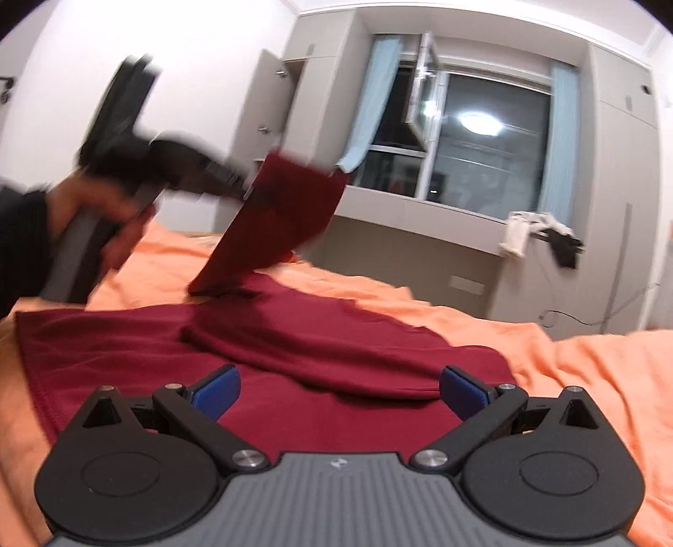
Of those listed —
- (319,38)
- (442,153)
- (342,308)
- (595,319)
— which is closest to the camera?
(342,308)

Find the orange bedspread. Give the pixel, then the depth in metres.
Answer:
(581,370), 0.374 metres

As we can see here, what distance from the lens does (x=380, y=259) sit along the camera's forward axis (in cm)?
243.8

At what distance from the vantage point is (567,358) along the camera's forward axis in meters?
0.44

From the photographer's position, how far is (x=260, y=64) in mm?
1904

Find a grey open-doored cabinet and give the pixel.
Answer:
[278, 105]

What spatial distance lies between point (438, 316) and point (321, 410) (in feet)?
1.57

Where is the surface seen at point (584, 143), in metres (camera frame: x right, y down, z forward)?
(1.689, -1.046, 1.466)

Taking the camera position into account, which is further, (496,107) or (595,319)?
(496,107)

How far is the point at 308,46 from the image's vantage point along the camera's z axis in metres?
1.96

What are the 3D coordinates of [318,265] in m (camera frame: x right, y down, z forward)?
(-0.180, -0.236, 2.530)

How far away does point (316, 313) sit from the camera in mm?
488

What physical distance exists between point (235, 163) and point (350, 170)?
86.7 centimetres

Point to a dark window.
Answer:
(475, 156)

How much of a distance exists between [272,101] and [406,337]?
2467 mm

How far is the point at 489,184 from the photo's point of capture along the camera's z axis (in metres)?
2.33

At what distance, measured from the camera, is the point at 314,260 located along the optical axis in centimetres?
245.2

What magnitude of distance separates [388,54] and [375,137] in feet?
2.69

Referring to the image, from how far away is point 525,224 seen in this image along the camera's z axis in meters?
1.51

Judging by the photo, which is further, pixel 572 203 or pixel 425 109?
pixel 425 109
